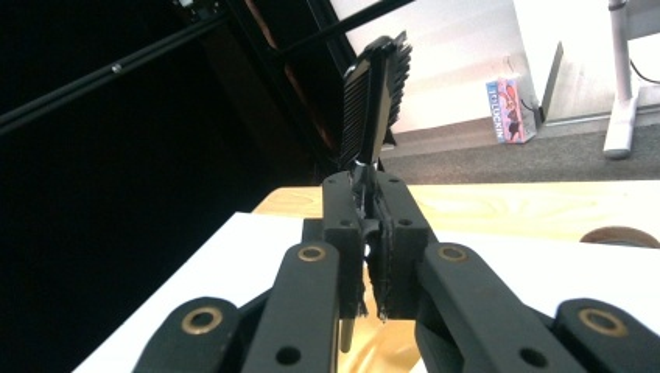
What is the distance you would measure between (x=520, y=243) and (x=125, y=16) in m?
1.262

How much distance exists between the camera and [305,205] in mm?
553

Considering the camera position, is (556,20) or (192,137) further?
(556,20)

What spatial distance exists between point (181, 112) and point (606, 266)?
123.8 cm

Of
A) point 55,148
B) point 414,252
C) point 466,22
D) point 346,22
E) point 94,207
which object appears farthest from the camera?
point 466,22

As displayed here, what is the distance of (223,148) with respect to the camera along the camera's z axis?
51.63 inches

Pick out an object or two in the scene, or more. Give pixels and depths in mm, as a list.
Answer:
- black brush (374, 97): 88 mm

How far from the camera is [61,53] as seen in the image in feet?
3.103

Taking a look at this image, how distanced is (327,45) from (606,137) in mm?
1045

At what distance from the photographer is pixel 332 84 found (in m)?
1.314

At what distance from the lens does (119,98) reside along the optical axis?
41.17 inches

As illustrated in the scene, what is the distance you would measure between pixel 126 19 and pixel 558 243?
127.9 cm

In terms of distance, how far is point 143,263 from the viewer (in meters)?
1.107

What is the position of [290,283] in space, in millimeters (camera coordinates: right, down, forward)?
(-7, 18, 64)

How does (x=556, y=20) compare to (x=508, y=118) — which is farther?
(x=556, y=20)

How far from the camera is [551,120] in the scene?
4.532 feet

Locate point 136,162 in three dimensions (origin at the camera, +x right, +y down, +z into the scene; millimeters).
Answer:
(-623, -81, 1088)

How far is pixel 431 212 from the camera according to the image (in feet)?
1.282
